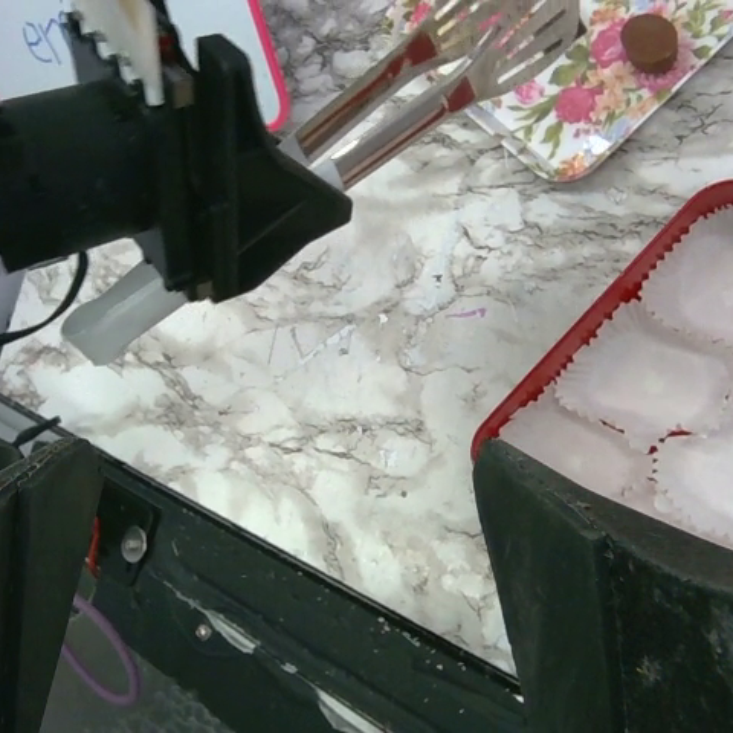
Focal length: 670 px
**If the gripper is at the image centre, which way, right or left, must it move in the image to reach the brown round?**
right

**Which of the image's two halves, left or right, should you print if you want the brown round in the print?**
right

